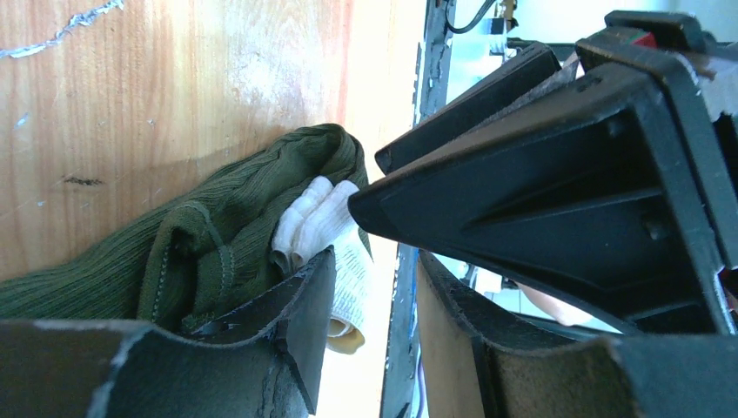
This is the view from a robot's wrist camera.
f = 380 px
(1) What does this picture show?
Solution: It shows black gripper parts over a wooden surface, close to dark green ribbed fabric and a piece of white cloth.
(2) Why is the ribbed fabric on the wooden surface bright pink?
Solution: It isn't bright pink; the ribbed fabric is dark green.
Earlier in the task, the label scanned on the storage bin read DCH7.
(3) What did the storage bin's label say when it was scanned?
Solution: The label read DCH7.
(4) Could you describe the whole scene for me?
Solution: A light brown wooden surface with a few marks fills the upper left, and folded dark green ribbed fabric lies on it beside a white cloth. Large black gripper parts come in from the right and along the bottom. Past the edge of the wood is a blurry, pale background with some dark shapes.
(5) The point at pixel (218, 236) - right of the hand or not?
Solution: no
